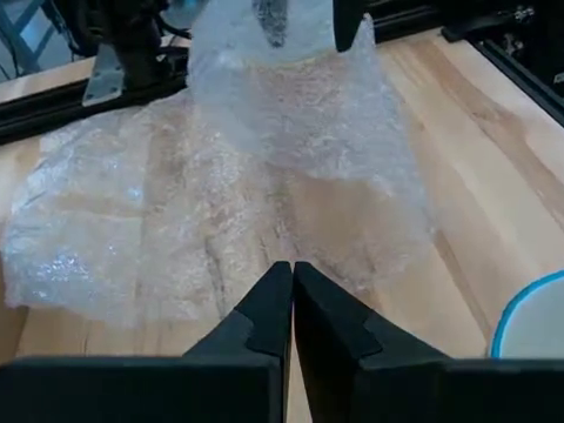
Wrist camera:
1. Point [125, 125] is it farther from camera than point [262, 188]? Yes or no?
Yes.
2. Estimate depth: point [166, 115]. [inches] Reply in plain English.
About 16.6 inches from the camera.
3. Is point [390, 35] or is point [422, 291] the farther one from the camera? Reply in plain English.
It would be point [390, 35].
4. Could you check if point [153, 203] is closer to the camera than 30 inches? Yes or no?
Yes.
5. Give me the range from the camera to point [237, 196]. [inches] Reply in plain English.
Around 13.4 inches.
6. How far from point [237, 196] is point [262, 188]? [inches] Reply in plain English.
My estimate is 0.9 inches.
